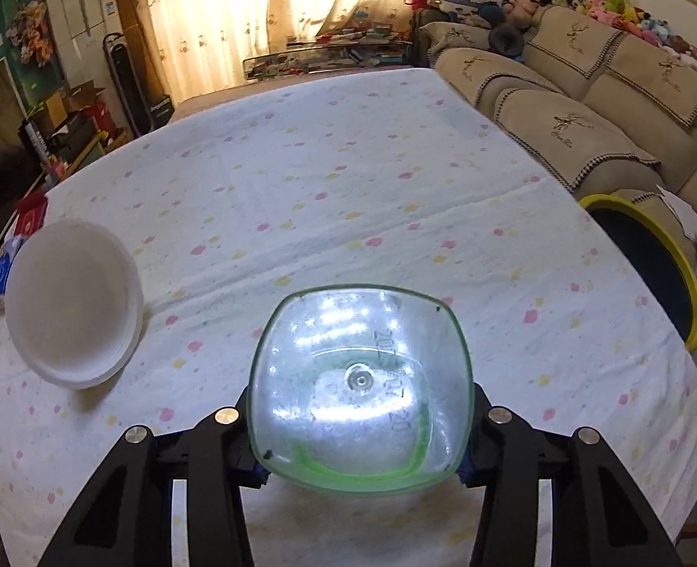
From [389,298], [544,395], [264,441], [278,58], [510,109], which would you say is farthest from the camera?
[278,58]

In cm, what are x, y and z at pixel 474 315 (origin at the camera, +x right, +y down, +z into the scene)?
(6.9, 1.8, 16.3)

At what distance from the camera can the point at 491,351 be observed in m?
0.150

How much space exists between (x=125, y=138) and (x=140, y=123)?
164 mm

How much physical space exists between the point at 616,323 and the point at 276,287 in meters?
0.223

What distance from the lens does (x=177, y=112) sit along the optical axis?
6.069 feet

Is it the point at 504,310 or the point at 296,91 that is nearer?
the point at 504,310

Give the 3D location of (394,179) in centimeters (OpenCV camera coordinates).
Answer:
(3.5, -8.0, 23.0)

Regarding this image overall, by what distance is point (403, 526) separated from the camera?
4.13 inches

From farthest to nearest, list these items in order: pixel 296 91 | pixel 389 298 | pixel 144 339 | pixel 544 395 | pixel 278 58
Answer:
pixel 278 58 → pixel 296 91 → pixel 144 339 → pixel 544 395 → pixel 389 298

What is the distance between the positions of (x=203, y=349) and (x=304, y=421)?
0.107 meters

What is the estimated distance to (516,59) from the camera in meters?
1.433

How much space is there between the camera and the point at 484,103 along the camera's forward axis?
123.6 centimetres

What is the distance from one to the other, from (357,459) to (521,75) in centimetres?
178.2

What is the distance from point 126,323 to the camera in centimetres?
15.7

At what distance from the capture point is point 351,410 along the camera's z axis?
0.249 feet

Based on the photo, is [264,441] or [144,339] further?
[144,339]

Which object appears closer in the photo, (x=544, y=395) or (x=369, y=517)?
(x=369, y=517)

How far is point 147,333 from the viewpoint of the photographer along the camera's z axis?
163 mm

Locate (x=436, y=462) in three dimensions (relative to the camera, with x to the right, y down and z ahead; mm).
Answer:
(22, 45, 68)

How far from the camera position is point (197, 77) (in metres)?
1.989

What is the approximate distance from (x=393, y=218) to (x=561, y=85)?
1870mm

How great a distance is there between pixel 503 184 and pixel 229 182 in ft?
0.742
